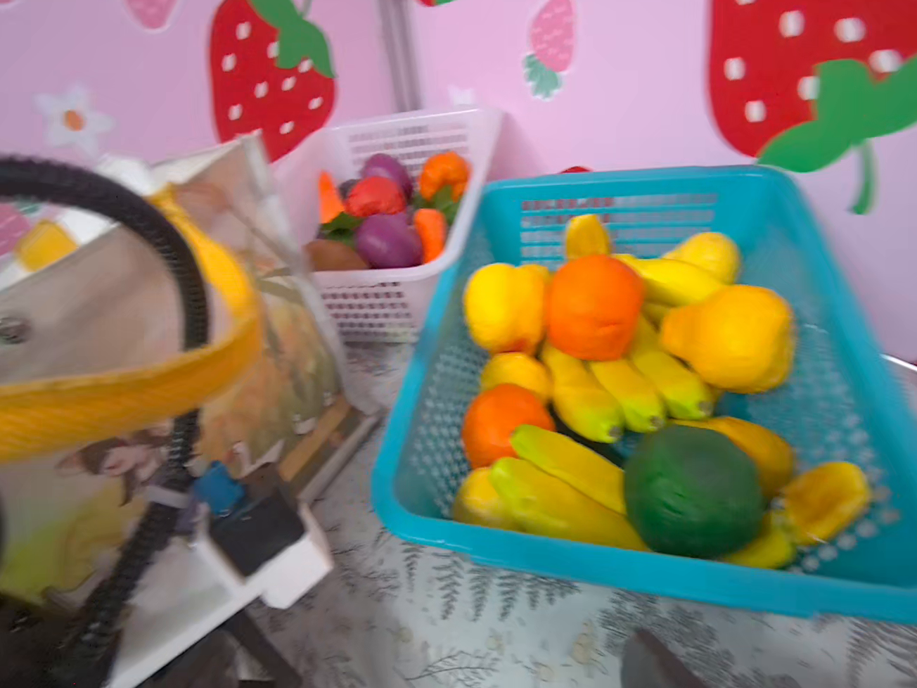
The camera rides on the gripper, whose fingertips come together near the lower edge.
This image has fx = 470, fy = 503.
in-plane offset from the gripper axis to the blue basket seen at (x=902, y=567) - right: 0.21 metres and down: 0.07 metres
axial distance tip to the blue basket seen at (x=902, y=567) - 0.09 metres
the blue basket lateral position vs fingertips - right: 0.21 metres
